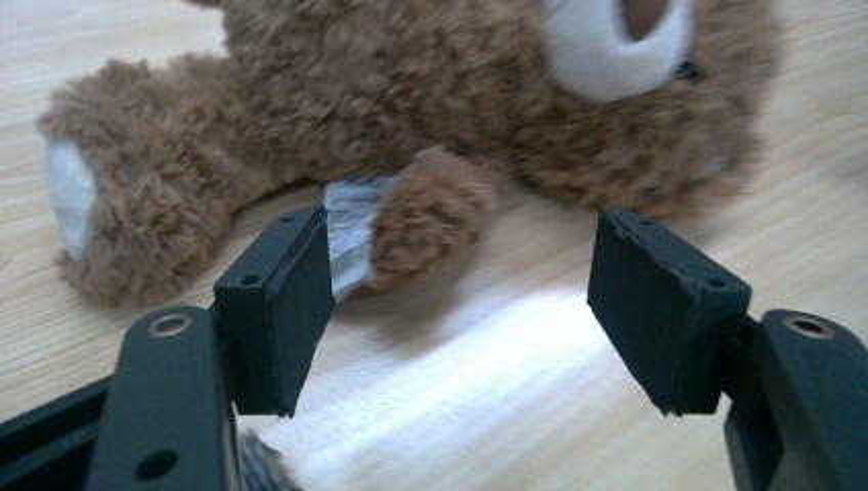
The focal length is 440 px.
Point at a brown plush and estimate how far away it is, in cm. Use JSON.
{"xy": [357, 86], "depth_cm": 17.3}
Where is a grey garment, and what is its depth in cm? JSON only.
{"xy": [256, 453], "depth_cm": 14.3}
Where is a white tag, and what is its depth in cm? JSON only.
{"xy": [353, 197], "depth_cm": 21.5}
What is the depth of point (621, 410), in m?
0.170
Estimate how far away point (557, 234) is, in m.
0.221
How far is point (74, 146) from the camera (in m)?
0.153
